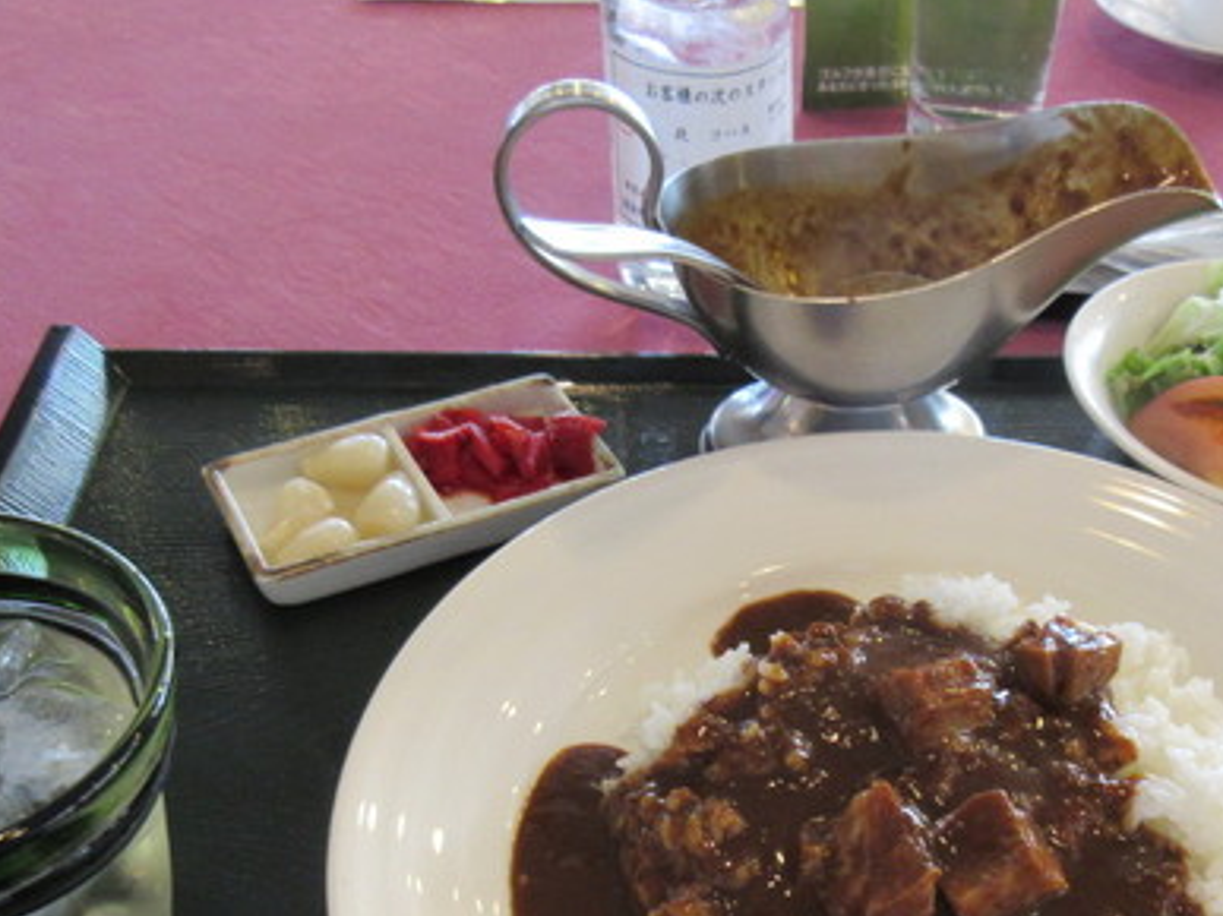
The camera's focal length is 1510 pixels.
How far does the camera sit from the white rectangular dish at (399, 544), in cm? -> 37.1 cm
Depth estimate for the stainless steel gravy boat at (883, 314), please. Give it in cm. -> 37.0 cm
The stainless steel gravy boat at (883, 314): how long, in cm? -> 17.2 cm
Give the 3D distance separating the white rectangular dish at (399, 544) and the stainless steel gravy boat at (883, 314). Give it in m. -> 0.132 m
